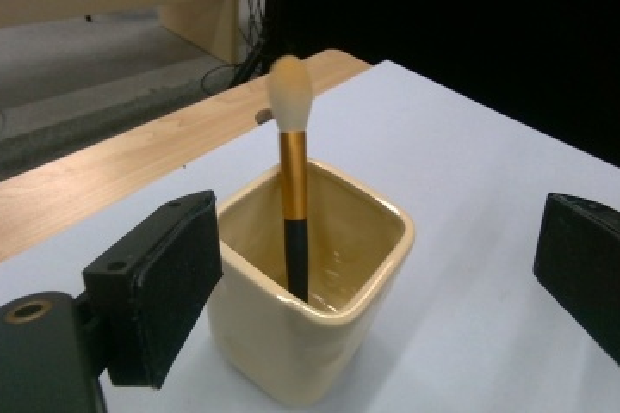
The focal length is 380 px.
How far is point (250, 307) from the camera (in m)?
0.16
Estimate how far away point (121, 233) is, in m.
0.28
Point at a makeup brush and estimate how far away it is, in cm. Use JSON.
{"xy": [290, 85], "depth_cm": 18.3}
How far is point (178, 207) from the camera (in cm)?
8.8
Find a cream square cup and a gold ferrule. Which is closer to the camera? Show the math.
Cream square cup: at (290, 339), depth ≈ 15.8 cm
Gold ferrule: at (291, 140), depth ≈ 19.2 cm
Comparison: 15.8 < 19.2
Answer: cream square cup
